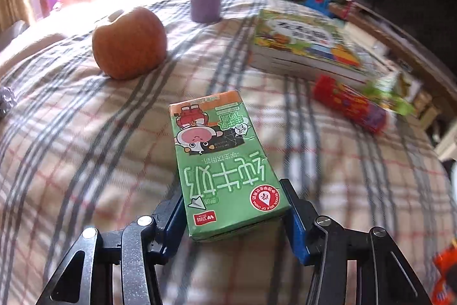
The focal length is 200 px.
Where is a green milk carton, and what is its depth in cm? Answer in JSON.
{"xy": [218, 159], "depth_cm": 9.9}
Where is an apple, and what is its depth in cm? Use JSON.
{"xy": [129, 43], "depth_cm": 17.0}
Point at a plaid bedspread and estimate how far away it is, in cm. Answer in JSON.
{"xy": [66, 163], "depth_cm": 12.0}
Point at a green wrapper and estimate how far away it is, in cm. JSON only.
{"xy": [387, 101], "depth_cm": 19.0}
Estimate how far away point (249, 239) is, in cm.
10.8
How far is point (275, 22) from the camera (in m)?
0.277
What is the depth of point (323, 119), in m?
0.181
